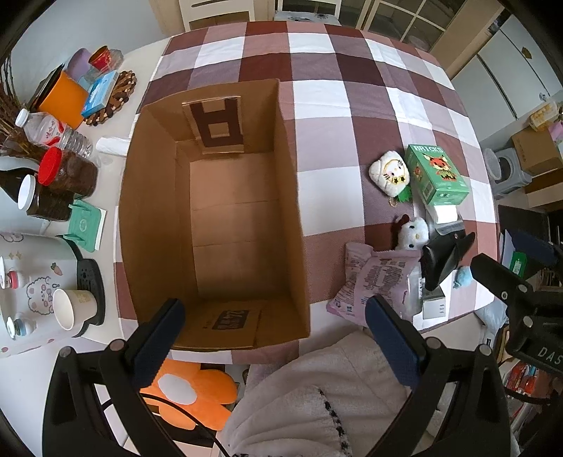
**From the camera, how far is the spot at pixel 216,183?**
Roughly 27.1 cm.

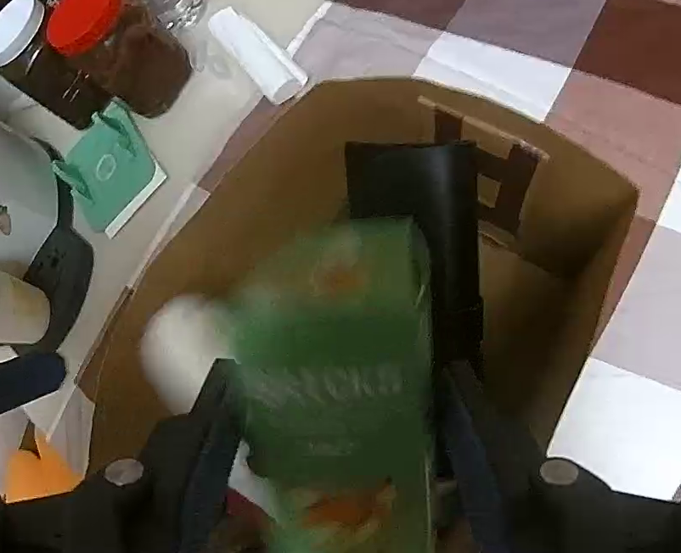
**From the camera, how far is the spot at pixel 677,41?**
Roughly 27.7 cm.

